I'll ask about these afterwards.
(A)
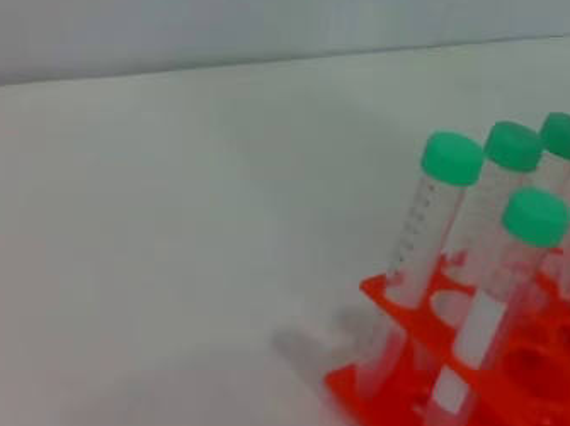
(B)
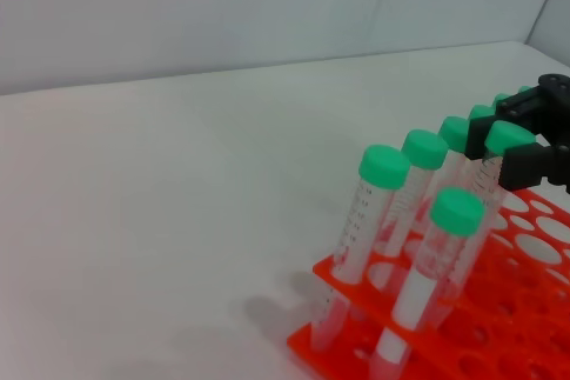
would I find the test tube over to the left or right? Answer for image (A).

right

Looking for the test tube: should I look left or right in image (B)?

right

